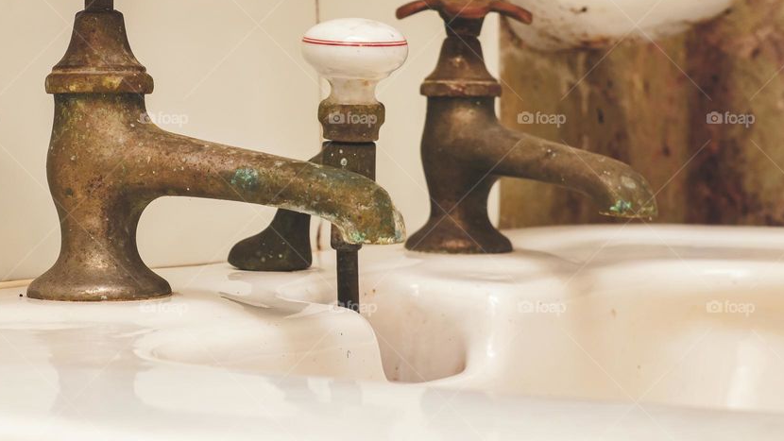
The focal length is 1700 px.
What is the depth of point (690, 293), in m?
0.791
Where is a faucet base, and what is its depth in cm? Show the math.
Pixel: (97, 283)
Opposite edges: (29, 285), (167, 283)
Span in pixels = sqrt((167 - 29)^2 + (285 - 283)^2) = 138 px
Physical span ≈ 5.1 cm
Distance from the camera = focal length * physical span / span in pixels = 1700 * 5.1 / 138 = 62.8 cm
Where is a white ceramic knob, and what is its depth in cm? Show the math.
Pixel: (354, 56)
Opposite edges: (302, 51), (405, 59)
Span in pixels = sqrt((405 - 302)^2 + (59 - 51)^2) = 103 px
Physical span ≈ 4.0 cm
Distance from the camera = focal length * physical span / span in pixels = 1700 * 4.0 / 103 = 66.0 cm
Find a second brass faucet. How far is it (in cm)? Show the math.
Pixel: (489, 143)
Opposite edges: (416, 1), (510, 248)
Span in pixels = sqrt((510 - 416)^2 + (248 - 1)^2) = 264 px
Physical span ≈ 12.5 cm
Distance from the camera = focal length * physical span / span in pixels = 1700 * 12.5 / 264 = 80.5 cm
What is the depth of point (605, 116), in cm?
104.1
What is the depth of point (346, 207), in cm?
59.7
